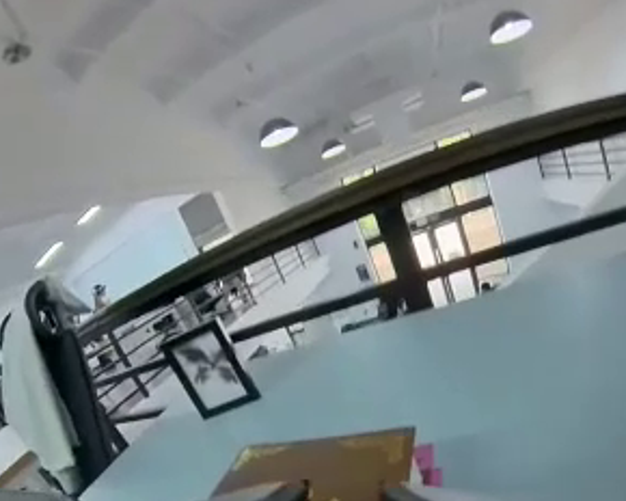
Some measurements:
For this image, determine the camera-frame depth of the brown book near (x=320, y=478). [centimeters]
17.3 centimeters.
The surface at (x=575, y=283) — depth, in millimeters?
It's 430 millimeters away.
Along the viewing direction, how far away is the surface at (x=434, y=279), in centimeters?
Its depth is about 68.1 centimeters.
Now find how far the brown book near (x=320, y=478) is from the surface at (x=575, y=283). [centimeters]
Somewhere around 50.3 centimeters.
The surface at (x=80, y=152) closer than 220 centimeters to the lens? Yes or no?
No
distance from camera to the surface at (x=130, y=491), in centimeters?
36.5 centimeters from the camera.
